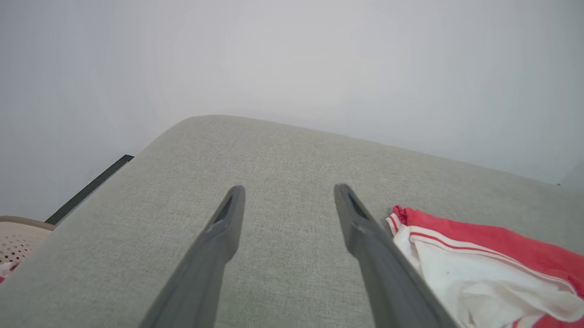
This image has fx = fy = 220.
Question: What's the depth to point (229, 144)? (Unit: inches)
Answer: 14.8 in.

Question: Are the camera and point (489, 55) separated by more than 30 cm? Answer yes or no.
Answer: Yes.

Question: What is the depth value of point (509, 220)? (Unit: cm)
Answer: 28.0 cm.

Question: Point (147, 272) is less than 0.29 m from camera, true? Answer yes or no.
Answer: Yes.

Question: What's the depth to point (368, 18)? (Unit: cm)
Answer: 44.8 cm.

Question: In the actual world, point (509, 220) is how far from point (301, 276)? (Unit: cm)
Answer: 29.2 cm.

